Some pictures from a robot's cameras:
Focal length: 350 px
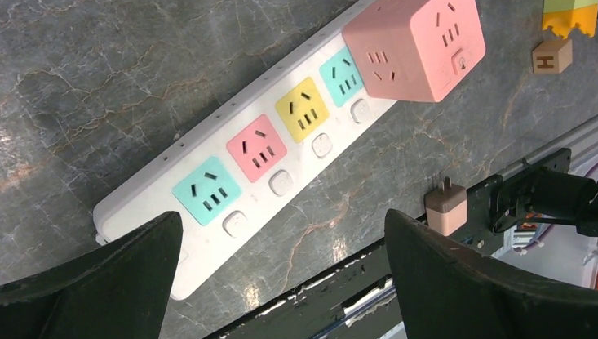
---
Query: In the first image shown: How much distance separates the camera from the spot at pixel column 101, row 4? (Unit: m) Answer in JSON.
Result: {"answer_m": 0.190}
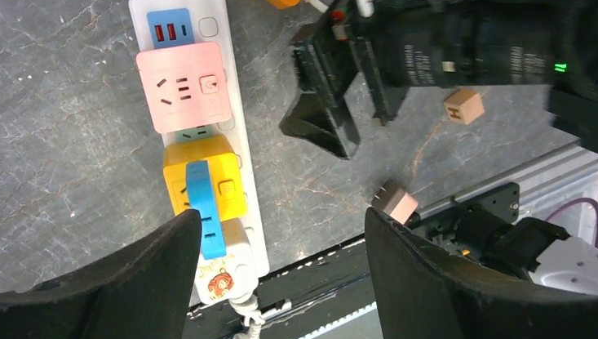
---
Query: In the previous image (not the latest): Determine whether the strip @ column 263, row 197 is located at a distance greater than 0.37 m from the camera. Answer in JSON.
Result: {"answer": false}
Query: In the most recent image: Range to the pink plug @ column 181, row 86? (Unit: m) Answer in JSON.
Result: {"answer_m": 0.255}
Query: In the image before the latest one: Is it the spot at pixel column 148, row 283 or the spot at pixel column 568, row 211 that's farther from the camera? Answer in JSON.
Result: {"answer": "spot at pixel column 568, row 211"}
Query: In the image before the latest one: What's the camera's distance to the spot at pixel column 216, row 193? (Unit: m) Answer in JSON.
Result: {"answer_m": 0.220}
